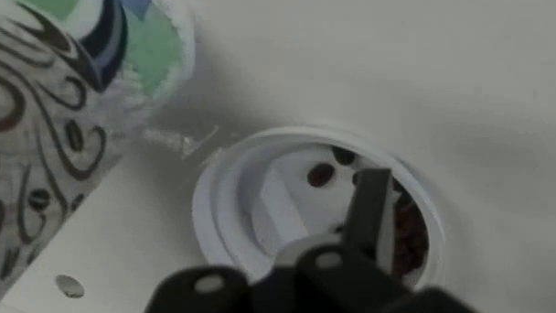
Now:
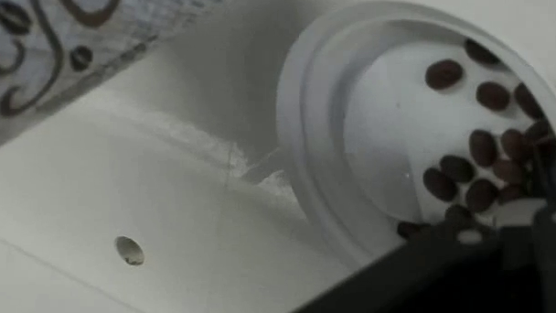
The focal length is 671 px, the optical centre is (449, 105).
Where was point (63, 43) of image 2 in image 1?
[68, 199]
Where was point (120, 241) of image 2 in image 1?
[59, 278]
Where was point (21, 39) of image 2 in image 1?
[44, 211]
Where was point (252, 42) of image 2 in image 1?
[191, 127]
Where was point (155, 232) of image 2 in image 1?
[96, 270]
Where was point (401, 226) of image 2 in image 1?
hidden
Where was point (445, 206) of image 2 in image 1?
hidden
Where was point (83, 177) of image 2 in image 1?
hidden
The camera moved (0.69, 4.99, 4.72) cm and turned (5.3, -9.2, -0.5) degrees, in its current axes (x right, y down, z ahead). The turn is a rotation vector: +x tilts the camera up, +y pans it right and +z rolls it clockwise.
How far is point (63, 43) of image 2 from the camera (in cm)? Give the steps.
Same point in image 1: (68, 199)
Lens distortion: small
With the camera's turn undone = (68, 199) rotated by (-5.3, 9.2, 0.5) degrees = (194, 251)
Parallax in y = 251 - 43 = 208 px
Pixels from centre = 251 - 105 = 146 px
Depth = (focal length * move down - pixels from centre * move ahead) / parallax = (671 * 4.99 - 146 * 4.72) / 208 = (3348.29 - 689.12) / 208 = 2659.17 / 208 = 12.8 cm
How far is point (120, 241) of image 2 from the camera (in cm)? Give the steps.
Same point in image 1: (59, 278)
Lens distortion: small
With the camera's turn undone = (59, 278) rotated by (-5.3, 9.2, 0.5) degrees = (182, 327)
Parallax in y = 327 - 241 = 86 px
Pixels from centre = 327 - 105 = 222 px
Depth = (focal length * move down - pixels from centre * move ahead) / parallax = (671 * 4.99 - 222 * 4.72) / 86 = (3348.29 - 1047.84) / 86 = 2300.45 / 86 = 26.7 cm
